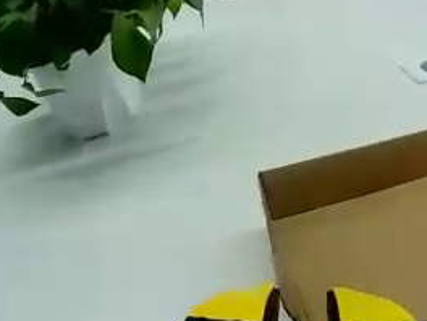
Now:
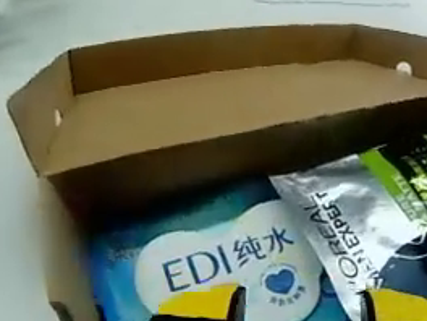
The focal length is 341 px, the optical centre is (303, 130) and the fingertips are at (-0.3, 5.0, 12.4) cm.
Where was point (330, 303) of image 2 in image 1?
out of view
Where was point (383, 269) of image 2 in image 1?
out of view
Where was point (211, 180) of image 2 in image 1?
out of view
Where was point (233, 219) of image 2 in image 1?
out of view
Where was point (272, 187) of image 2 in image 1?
out of view
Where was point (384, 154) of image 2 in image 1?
out of view
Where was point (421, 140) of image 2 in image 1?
out of view
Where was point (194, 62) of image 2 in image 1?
[401, 171]
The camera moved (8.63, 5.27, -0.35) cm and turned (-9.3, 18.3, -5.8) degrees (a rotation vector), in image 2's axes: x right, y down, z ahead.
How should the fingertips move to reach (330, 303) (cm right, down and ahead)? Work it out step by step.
Same point in image 1: out of view, so can't triangulate
Depth by eye ~ 16.8 cm
Right of the camera ~ 1.5 cm
Down from the camera ~ 9.4 cm
From the fingertips = (right, down, depth) - fingertips = (1.5, 9.4, 16.8) - (-0.3, 5.0, 12.4) = (1.8, 4.4, 4.4) cm
Between the fingers? no
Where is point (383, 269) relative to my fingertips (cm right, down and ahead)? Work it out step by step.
Same point in image 1: out of view, so can't triangulate
Depth by eye ~ 16.4 cm
Right of the camera ~ 4.1 cm
Down from the camera ~ 7.2 cm
From the fingertips = (right, down, depth) - fingertips = (4.1, 7.2, 16.4) - (-0.3, 5.0, 12.4) = (4.4, 2.2, 4.0) cm
Between the fingers? no
